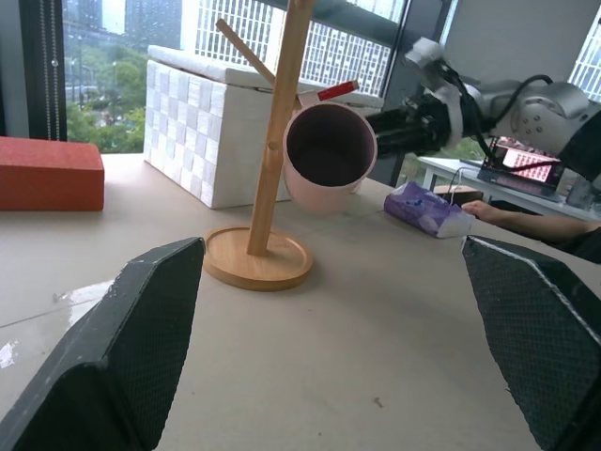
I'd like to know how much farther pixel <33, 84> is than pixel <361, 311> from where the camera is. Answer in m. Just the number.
0.24
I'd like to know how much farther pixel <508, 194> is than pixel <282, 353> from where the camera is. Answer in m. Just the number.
0.94
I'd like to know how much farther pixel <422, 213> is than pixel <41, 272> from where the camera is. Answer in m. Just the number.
0.29
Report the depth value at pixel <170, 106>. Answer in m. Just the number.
0.53
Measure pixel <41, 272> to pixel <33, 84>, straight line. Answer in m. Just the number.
0.46
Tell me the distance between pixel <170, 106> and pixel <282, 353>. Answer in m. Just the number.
0.41
